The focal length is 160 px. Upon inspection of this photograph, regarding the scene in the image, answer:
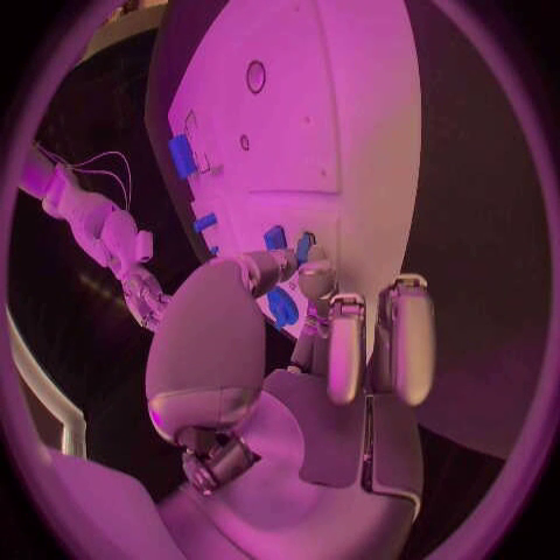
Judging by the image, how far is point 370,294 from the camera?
0.128 metres

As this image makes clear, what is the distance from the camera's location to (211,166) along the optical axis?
16.6 centimetres

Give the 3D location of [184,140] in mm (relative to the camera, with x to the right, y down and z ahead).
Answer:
(-157, -180, 188)

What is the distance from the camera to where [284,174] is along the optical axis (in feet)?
0.394

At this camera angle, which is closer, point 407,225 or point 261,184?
point 407,225

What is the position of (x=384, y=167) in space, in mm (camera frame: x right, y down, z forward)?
(62, -55, 75)

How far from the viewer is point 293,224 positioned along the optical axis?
0.485 feet

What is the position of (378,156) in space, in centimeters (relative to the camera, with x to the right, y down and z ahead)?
(5.8, -5.9, 7.4)

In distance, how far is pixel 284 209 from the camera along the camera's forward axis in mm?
146

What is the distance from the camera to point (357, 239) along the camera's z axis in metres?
0.113

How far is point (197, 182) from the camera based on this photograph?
24.7 cm

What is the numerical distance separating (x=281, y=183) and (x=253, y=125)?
50 millimetres

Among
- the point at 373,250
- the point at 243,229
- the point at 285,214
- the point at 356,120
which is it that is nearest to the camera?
the point at 356,120

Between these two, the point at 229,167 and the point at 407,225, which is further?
the point at 229,167

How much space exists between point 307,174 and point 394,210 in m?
0.065

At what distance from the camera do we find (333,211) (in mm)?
115

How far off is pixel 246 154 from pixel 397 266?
0.155m

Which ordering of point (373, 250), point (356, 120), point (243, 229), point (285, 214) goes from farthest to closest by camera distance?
point (243, 229)
point (285, 214)
point (373, 250)
point (356, 120)

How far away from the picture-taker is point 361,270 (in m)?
0.124

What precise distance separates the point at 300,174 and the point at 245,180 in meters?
0.073

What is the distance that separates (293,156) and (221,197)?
149 mm

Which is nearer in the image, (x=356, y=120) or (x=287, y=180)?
(x=356, y=120)
